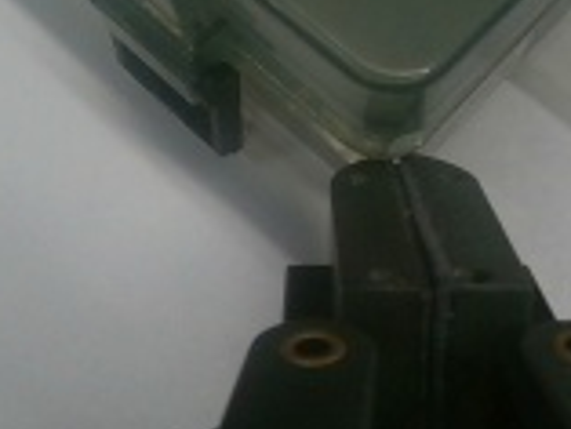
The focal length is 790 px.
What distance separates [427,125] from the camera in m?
0.10

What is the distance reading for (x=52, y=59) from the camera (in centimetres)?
14.8

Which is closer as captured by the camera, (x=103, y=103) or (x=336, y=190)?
(x=336, y=190)

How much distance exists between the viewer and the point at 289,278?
9.4 cm

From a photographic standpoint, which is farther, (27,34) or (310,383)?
(27,34)

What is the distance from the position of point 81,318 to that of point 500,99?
0.08m

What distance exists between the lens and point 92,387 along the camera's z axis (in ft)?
0.43

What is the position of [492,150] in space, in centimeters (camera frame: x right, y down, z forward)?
(3.6, -1.1, 13.5)

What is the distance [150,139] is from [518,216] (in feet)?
0.21

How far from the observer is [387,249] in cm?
8.4

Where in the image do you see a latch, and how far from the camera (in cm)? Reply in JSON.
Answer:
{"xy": [180, 89], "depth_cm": 11.9}

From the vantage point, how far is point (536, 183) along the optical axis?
13.2 centimetres

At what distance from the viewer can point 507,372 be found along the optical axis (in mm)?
78

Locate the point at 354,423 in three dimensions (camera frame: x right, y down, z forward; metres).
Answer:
(0.006, 0.017, 0.063)

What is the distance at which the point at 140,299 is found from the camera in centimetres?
13.4

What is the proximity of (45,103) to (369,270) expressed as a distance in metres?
0.09

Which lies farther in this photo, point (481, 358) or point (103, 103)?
point (103, 103)

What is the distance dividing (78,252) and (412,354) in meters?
0.08
